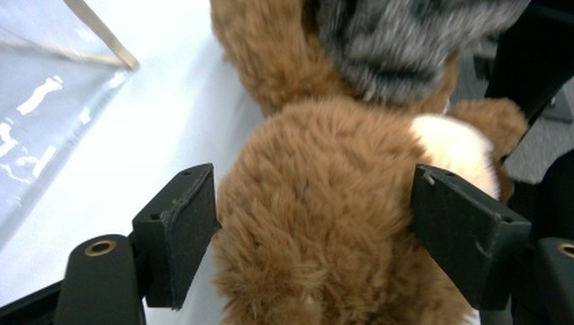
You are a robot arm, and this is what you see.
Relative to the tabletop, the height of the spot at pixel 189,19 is 0.0 cm.
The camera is 19.3 cm above the tabletop.
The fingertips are 9.4 cm off the tabletop.
